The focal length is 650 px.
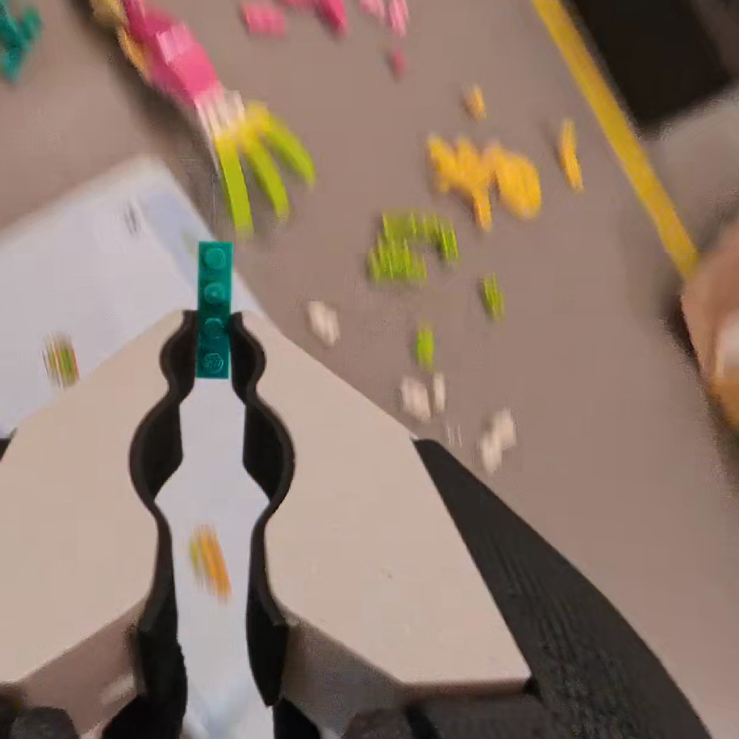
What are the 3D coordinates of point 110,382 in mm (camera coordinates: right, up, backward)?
(-44, -2, -102)

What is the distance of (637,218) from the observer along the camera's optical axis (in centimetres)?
45.2

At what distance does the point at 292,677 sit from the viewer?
2.90 inches

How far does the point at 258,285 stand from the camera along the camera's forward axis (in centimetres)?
28.3

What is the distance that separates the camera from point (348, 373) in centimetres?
30.2

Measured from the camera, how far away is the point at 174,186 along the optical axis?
0.265m

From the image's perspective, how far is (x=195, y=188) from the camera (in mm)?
273

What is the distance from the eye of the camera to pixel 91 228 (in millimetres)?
240

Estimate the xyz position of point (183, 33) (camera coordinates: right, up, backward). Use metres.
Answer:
(-0.078, 0.139, -0.258)

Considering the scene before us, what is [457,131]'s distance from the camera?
37.6cm

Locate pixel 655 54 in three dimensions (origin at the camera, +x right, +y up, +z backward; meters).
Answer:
(0.162, 0.190, -0.447)

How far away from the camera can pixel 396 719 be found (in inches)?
2.46
